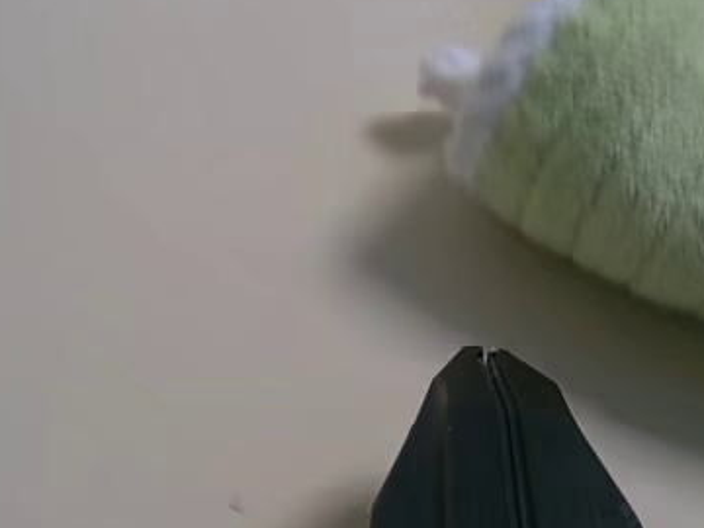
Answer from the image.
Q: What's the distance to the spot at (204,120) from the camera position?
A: around 196 mm
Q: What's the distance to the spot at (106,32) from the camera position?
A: around 206 mm
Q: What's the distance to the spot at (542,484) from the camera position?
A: around 83 mm
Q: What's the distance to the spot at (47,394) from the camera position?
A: around 161 mm
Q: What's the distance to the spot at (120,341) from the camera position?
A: around 167 mm
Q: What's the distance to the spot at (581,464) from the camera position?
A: around 87 mm
